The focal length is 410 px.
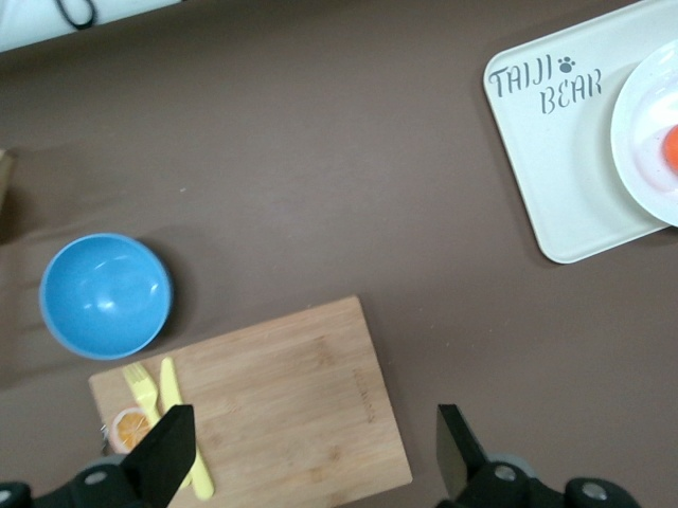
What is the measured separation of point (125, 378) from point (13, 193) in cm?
25.6

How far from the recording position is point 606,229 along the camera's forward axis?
50.1 centimetres

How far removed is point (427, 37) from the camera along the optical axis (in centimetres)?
49.0

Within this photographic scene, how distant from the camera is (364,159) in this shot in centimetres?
49.2

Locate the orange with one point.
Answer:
(673, 153)

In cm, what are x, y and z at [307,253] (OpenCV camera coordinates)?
(-4.2, -0.6, 49.3)

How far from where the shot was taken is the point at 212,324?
0.492 meters

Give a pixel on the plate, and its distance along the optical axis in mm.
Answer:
[641,127], 496 mm

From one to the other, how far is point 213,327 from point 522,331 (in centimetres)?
37.7

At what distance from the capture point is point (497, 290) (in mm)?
501

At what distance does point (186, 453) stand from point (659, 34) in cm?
65.8

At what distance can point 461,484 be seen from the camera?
0.114 metres

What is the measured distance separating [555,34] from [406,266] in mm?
336

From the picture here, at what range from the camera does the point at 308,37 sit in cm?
48.6

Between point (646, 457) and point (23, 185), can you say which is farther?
point (646, 457)

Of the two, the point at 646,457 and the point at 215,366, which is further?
the point at 646,457

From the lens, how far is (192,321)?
0.491 m

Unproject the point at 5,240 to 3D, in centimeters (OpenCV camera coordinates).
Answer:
(-39.9, -2.1, 48.2)
